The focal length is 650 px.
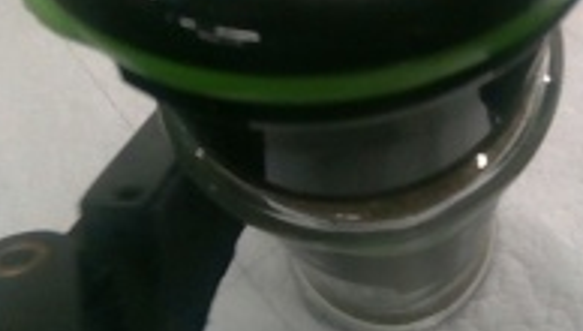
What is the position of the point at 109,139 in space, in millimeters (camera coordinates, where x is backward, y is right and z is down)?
(-159, -42, -6)

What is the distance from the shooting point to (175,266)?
7.4cm

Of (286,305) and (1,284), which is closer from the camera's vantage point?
(1,284)

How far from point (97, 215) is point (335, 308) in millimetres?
72

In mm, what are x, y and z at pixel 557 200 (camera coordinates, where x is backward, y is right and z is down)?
(-134, 56, 7)

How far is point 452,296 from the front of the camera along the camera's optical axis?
121mm

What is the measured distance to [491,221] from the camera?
131 millimetres

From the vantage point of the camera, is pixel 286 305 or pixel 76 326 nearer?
pixel 76 326

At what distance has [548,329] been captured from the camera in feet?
0.412

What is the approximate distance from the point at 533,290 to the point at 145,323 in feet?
0.279

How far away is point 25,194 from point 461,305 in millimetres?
100

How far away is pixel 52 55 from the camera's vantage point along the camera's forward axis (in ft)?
0.561

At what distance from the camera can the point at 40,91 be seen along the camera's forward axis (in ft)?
0.550

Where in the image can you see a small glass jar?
(365, 103)

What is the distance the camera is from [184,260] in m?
0.077

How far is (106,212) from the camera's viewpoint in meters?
0.069
